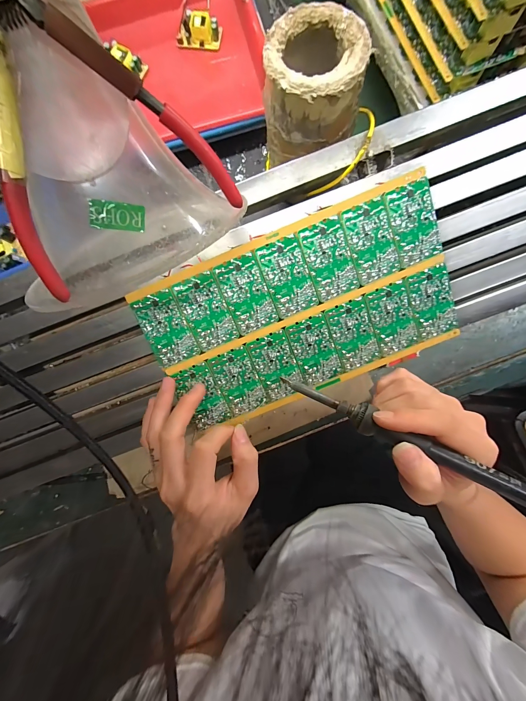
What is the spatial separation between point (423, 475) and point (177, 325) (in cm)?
21.5

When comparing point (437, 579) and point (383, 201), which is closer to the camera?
point (383, 201)

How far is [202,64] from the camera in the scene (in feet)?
1.308

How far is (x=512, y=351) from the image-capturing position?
346 millimetres

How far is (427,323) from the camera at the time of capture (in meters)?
0.246

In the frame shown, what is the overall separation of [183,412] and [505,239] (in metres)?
0.382

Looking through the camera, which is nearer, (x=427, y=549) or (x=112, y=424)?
(x=112, y=424)

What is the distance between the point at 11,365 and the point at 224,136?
1.308 ft

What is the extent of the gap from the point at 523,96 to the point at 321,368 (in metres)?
0.335

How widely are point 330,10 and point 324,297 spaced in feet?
0.872

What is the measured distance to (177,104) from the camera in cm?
38.6

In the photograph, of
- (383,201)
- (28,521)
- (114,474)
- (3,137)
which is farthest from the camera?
(28,521)

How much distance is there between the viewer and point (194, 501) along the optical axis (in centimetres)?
20.5

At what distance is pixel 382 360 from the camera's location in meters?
0.254

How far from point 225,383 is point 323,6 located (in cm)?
35.8

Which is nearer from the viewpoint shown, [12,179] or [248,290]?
[12,179]

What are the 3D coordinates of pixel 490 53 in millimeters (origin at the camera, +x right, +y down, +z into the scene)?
(212, -278, 250)

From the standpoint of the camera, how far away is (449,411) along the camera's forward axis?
187mm

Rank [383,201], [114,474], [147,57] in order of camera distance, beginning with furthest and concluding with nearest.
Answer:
1. [147,57]
2. [383,201]
3. [114,474]

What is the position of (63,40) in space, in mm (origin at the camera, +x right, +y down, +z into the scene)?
(-88, -137, 118)

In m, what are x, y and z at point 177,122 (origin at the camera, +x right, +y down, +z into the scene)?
(-0.046, -0.123, 0.145)

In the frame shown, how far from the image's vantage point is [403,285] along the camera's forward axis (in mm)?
236

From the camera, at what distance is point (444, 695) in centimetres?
18.8
